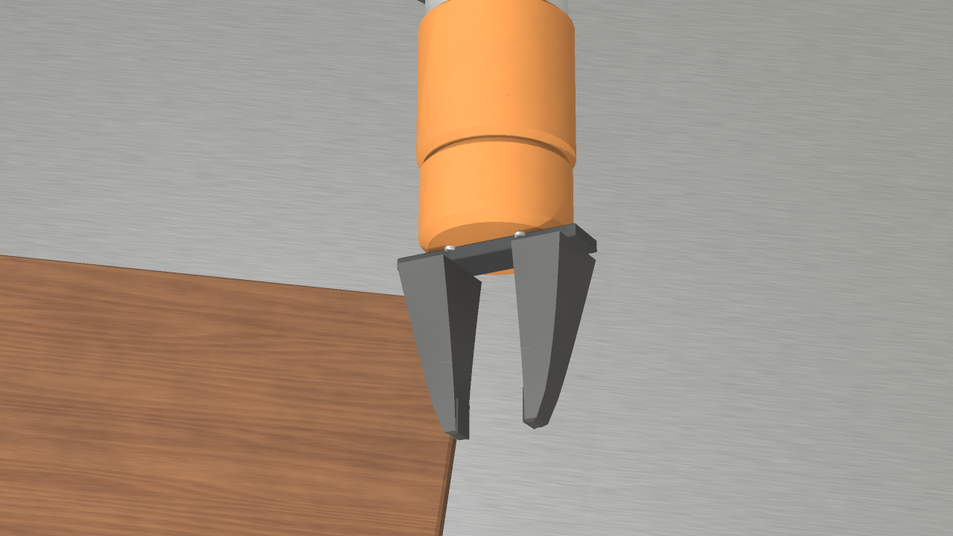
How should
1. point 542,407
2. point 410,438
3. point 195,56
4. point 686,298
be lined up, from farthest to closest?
point 195,56
point 686,298
point 410,438
point 542,407

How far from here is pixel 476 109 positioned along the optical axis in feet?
3.284

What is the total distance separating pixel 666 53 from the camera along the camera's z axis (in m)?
2.267

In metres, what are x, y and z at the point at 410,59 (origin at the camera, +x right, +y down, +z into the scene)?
(-0.064, -0.203, 2.267)

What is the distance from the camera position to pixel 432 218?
3.272 feet

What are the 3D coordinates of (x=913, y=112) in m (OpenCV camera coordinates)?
(0.418, -0.148, 2.225)

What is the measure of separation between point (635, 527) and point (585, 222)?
12.39 inches

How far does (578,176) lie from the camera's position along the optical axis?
2.191 meters

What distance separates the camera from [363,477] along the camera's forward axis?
4.344ft

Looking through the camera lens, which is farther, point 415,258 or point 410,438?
point 410,438

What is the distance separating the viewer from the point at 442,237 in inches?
39.45

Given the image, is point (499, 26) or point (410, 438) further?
point (410, 438)

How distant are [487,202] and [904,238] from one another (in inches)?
48.32

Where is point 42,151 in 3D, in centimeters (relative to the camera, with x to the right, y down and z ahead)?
(-41.2, -11.1, 221.3)

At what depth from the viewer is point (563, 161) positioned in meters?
1.010

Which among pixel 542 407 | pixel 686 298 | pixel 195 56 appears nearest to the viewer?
pixel 542 407

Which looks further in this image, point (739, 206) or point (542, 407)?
point (739, 206)

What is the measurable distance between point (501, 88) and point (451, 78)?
24 mm

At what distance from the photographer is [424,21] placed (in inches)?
40.92

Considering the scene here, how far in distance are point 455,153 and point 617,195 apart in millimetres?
1188

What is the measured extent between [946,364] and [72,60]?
884 mm

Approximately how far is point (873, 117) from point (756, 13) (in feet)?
0.540

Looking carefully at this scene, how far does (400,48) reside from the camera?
2274mm
